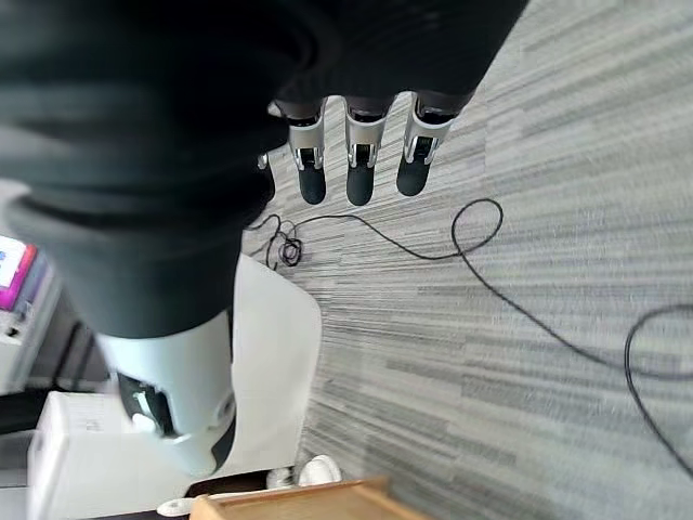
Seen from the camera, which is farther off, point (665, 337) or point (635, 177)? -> Point (635, 177).
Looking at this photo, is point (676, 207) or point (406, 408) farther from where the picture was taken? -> Point (406, 408).
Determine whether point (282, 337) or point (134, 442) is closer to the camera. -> Point (134, 442).
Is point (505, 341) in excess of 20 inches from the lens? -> Yes.
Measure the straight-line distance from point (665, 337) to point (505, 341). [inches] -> Roughly 9.4 inches.
